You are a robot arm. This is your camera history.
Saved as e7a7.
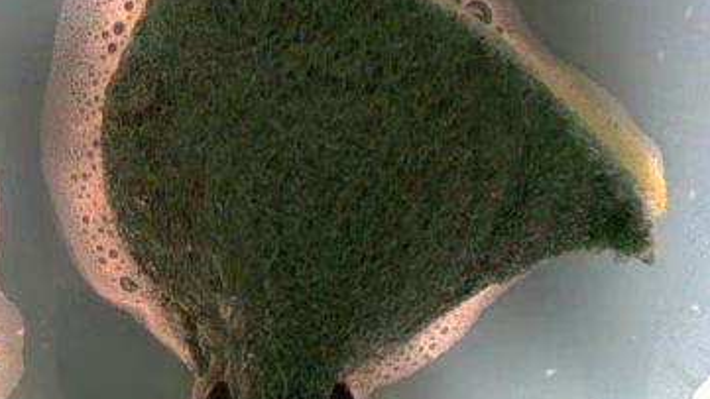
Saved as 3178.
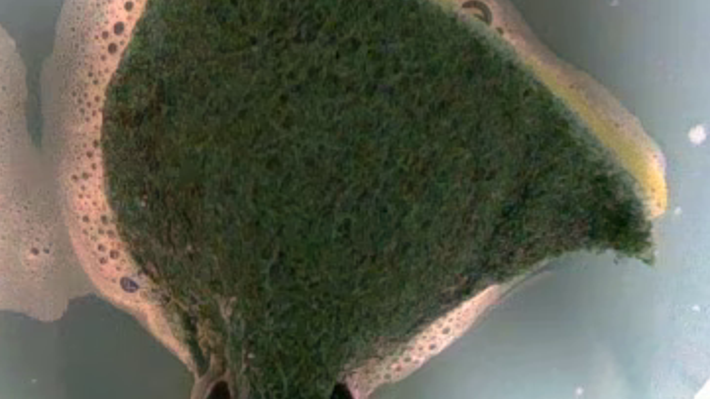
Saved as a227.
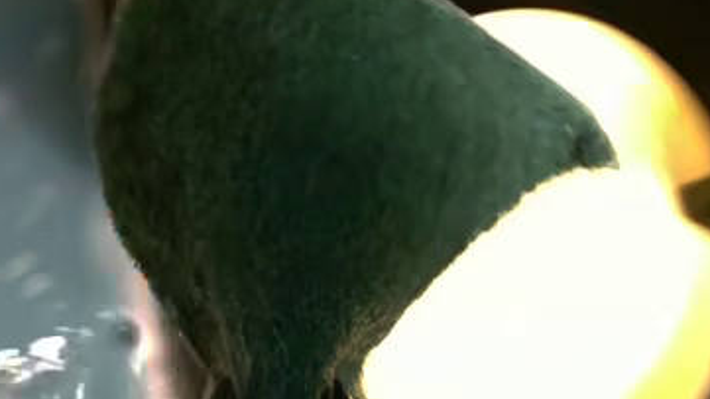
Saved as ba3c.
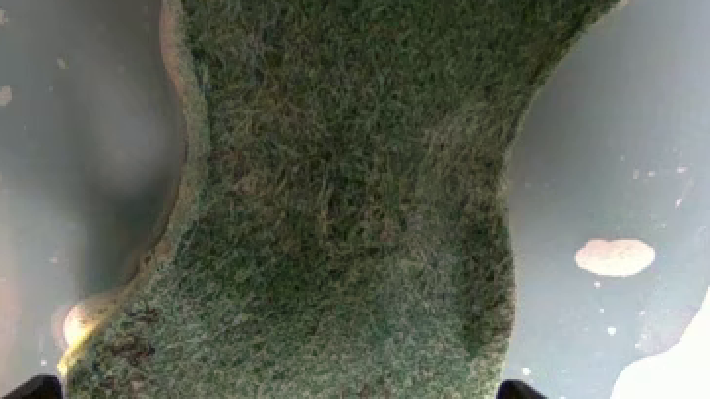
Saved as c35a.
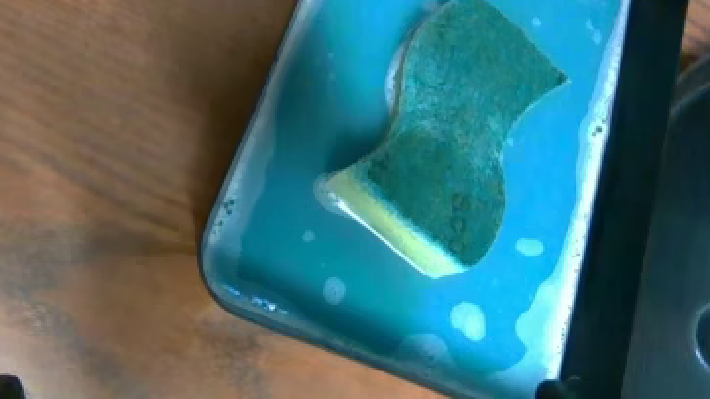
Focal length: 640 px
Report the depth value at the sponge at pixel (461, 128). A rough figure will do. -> The depth is 28 cm.
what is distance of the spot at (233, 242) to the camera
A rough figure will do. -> That's 26 cm.
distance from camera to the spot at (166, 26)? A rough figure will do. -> About 27 cm.
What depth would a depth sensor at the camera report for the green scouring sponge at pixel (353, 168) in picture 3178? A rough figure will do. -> Approximately 8 cm.
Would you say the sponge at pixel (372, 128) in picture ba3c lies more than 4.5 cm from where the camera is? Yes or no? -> yes
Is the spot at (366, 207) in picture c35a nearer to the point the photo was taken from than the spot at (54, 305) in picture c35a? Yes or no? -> no
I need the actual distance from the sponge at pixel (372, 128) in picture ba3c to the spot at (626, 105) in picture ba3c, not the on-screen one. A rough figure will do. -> Looks like 5 cm.
